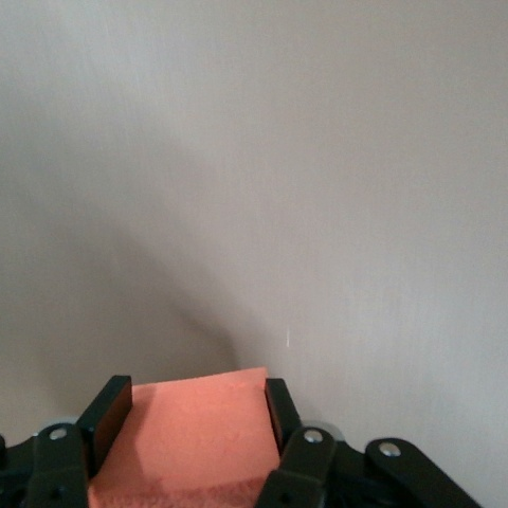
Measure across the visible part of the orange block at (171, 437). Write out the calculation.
Physical span ~ 5.3 cm
Opposite edges: (116, 437), (274, 437)
Span in the image = 274 - 116 = 158 px
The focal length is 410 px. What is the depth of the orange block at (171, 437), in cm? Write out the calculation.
Distance = focal length * physical span / span in the image = 410 * 5.3 / 158 = 13.8 cm
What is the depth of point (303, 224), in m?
0.185
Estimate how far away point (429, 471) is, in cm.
10.0
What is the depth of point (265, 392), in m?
0.153
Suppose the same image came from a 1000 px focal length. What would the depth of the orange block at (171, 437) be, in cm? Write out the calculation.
Distance = focal length * physical span / span in the image = 1000 * 5.3 / 158 = 33.5 cm
